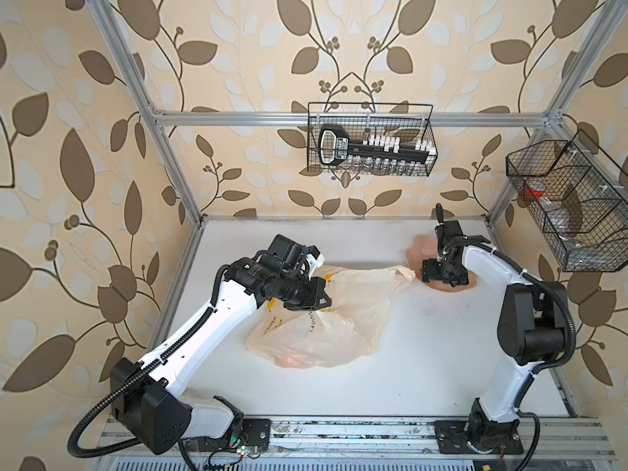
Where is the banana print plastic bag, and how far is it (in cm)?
(341, 333), 71.9 cm
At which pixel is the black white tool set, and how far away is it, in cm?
(362, 153), 85.4 cm
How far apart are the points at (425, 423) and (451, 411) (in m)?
0.078
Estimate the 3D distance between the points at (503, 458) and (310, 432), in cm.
46.0
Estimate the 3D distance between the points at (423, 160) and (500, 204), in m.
0.506
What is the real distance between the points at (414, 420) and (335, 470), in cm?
22.7
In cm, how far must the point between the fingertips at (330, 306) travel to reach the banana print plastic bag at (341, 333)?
6.7
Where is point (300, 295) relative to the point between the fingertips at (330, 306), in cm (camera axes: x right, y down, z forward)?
-6.4, -4.1, -9.7
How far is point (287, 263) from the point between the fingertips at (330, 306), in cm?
19.3
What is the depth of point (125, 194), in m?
0.850
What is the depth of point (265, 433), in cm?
75.4
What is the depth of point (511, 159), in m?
0.864
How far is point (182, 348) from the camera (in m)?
0.438
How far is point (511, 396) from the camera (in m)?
0.591
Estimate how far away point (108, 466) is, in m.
0.720
